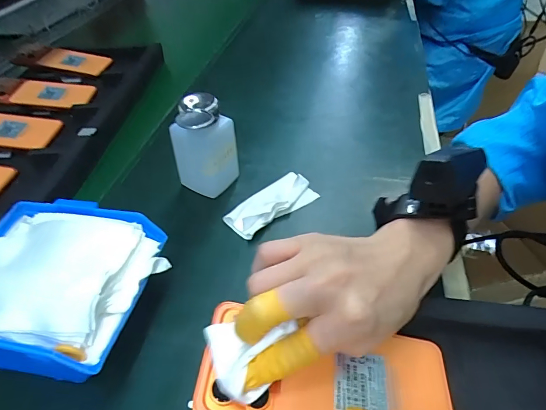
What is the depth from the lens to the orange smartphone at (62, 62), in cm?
65.6
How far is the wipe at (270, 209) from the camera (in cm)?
39.5
